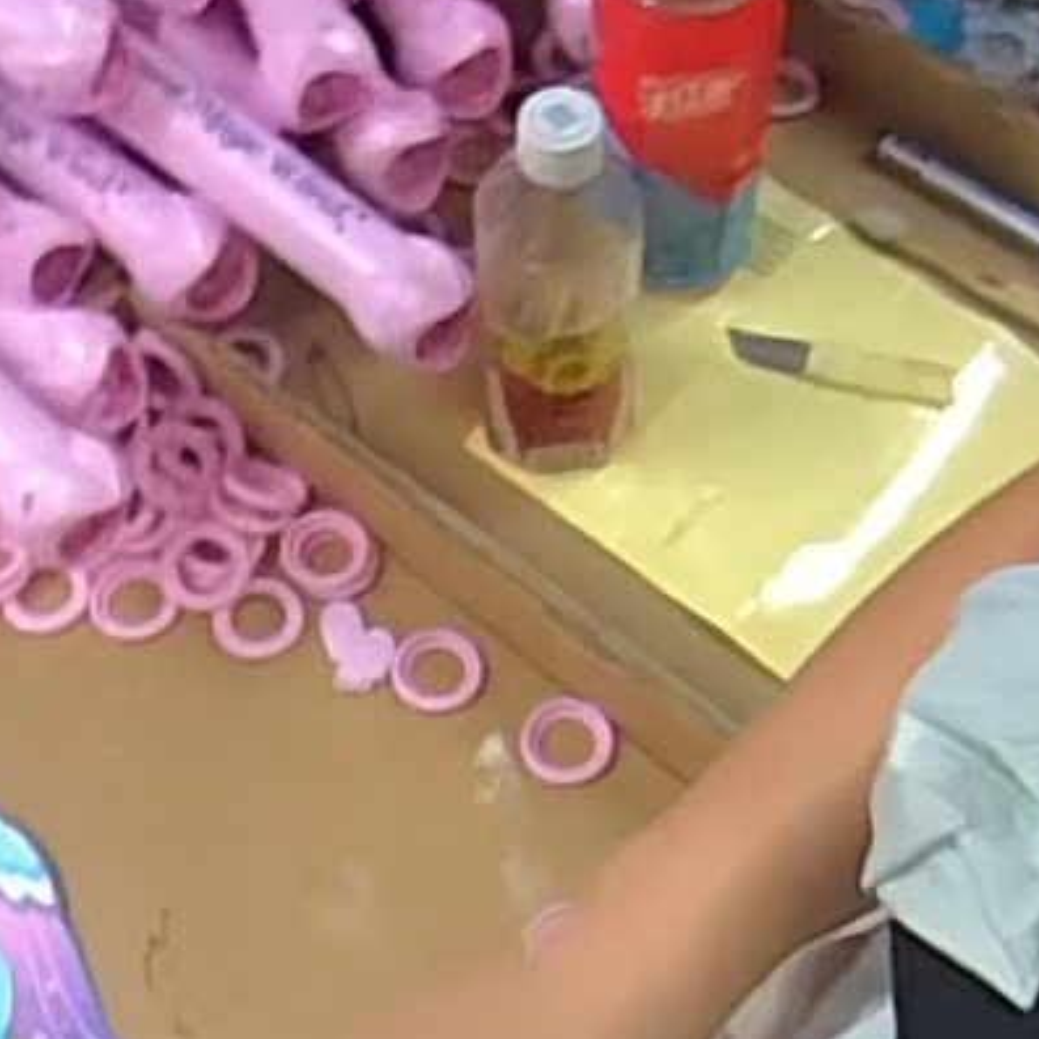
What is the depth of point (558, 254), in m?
0.69
